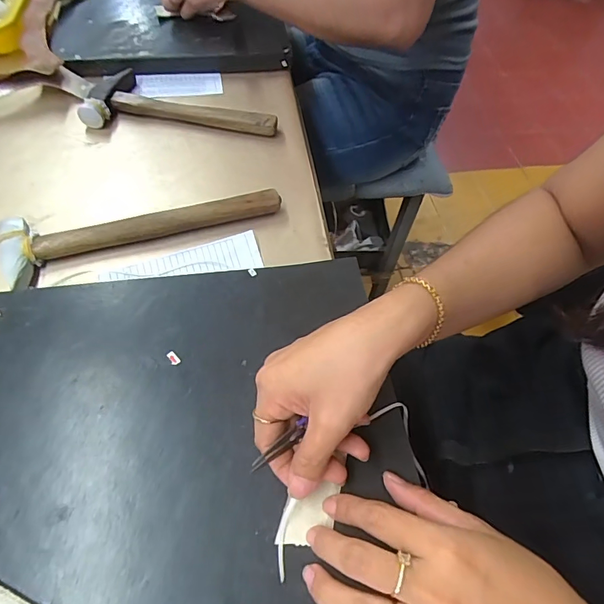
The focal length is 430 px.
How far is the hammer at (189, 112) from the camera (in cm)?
51.0
